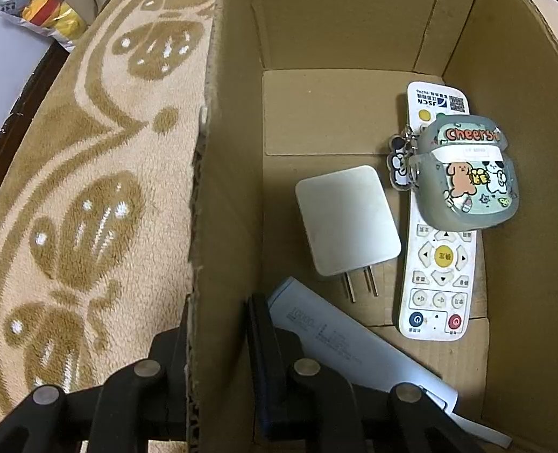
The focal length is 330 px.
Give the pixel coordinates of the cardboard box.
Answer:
(553,202)

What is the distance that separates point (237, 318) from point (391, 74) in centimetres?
19.2

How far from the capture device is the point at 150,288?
0.610 ft

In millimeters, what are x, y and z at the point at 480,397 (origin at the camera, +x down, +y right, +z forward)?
(97, 121, 147)

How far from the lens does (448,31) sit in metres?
0.163

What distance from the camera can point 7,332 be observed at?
0.626ft

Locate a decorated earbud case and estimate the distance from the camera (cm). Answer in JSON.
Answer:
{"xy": [470, 175], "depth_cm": 13.4}

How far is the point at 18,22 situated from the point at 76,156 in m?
0.875

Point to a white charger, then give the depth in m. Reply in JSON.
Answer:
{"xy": [346, 226], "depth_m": 0.158}

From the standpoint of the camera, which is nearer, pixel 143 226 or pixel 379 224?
pixel 379 224

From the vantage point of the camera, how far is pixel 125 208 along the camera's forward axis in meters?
0.208

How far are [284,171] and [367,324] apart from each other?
3.83 inches

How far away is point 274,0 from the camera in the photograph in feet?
0.497

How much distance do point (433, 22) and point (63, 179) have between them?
296 mm

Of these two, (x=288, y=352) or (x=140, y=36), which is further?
(x=140, y=36)

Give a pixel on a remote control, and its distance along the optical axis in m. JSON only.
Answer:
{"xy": [440, 266], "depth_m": 0.157}

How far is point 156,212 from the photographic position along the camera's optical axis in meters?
0.203

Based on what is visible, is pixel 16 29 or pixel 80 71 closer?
pixel 80 71

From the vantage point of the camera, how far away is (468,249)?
0.515 feet

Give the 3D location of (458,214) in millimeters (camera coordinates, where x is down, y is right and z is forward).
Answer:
(-5, 81, 133)

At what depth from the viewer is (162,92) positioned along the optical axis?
0.789 ft
